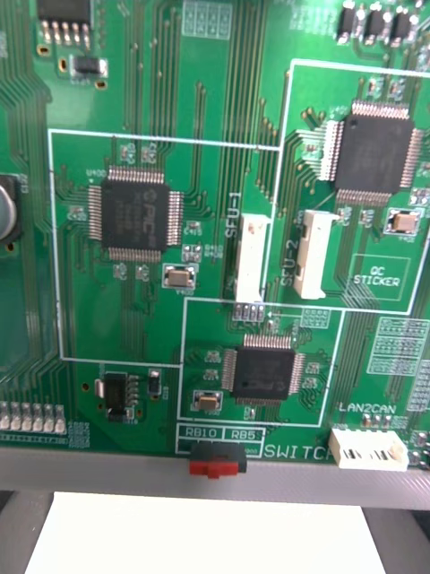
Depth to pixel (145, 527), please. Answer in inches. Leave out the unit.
10
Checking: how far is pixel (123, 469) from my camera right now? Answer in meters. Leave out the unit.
0.07
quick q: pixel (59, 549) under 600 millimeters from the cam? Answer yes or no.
yes
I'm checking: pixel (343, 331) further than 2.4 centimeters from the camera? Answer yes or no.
yes
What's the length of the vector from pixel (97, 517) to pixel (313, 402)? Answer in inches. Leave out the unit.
10
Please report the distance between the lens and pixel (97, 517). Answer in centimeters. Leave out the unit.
25
